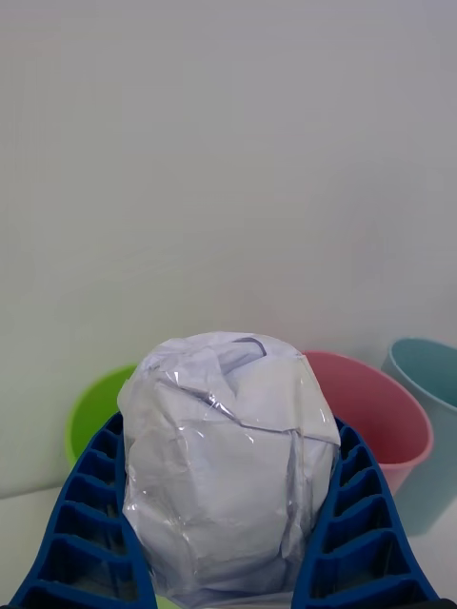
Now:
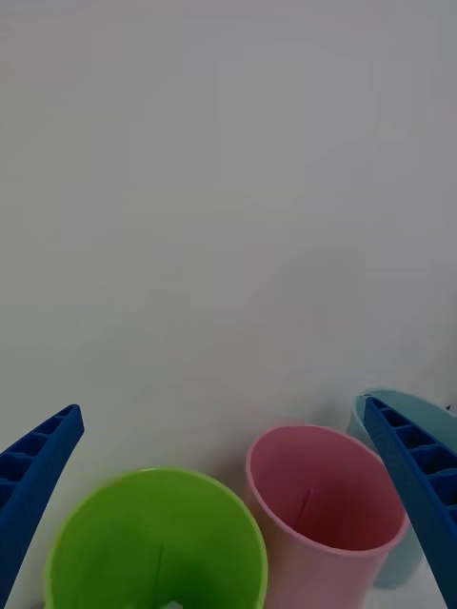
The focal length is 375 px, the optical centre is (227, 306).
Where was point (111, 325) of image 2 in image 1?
[149, 216]
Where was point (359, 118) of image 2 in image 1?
[440, 20]
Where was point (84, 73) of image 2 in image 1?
out of view
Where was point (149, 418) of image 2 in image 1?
[177, 321]
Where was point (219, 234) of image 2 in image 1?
[267, 136]
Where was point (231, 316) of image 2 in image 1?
[271, 230]
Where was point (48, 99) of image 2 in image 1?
out of view
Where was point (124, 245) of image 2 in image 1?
[168, 130]
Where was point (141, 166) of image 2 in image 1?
[193, 45]
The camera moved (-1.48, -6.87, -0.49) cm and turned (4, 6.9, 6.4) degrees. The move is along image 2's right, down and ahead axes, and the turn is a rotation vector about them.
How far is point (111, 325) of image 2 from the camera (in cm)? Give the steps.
Same point in image 1: (149, 216)
Lens distortion: small
With the camera's turn undone = (149, 216) rotated by (-4, -6.9, -6.4) degrees = (93, 253)
Disparity in y = 253 - 325 = -72 px
Pixels from centre = 253 - 306 = -53 px
Depth = (focal length * move down - pixels from centre * move ahead) / disparity = (375 * (-6.87) - (-53) * (-0.49)) / (-72) = (-2576.25 - 25.97) / (-72) = -2602.22 / (-72) = 36.1 cm
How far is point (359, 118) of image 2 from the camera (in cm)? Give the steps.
Same point in image 1: (440, 20)
Lens distortion: small
With the camera's turn undone = (440, 20) rotated by (-4, -6.9, -6.4) degrees = (348, 55)
Disparity in y = 55 - 118 = -63 px
Pixels from centre = 55 - 306 = -251 px
Depth = (focal length * move down - pixels from centre * move ahead) / disparity = (375 * (-6.87) - (-251) * (-0.49)) / (-63) = (-2576.25 - 122.99) / (-63) = -2699.24 / (-63) = 42.8 cm
